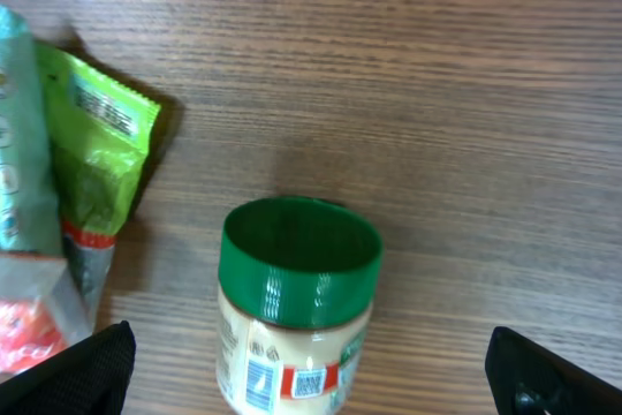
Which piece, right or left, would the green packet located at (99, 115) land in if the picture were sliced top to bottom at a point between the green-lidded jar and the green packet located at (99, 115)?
left
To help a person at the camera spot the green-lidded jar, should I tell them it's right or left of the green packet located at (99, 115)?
right
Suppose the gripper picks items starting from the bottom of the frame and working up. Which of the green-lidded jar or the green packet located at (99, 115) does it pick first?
the green-lidded jar
